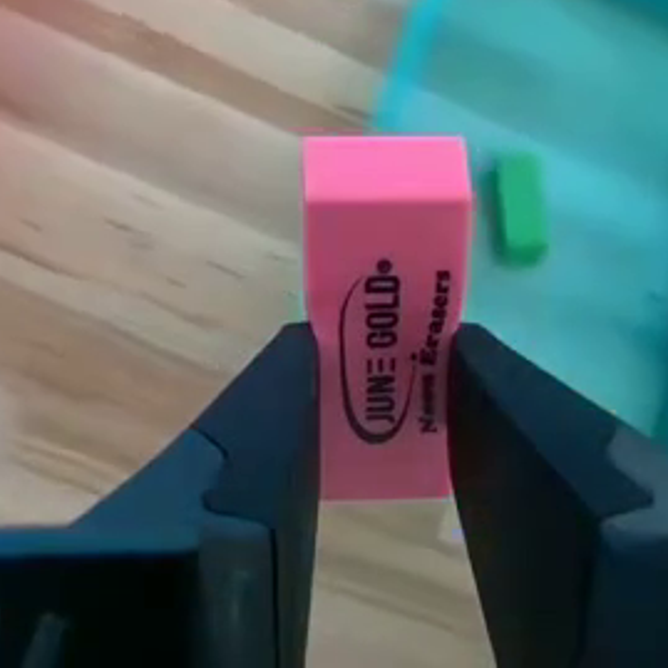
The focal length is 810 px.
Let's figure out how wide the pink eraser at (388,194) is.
I'd say 1.9cm.
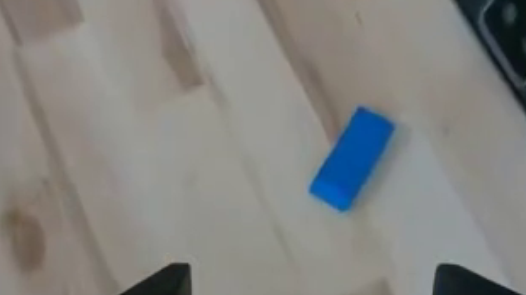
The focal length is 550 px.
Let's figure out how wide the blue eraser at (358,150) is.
I'd say 2.1cm.
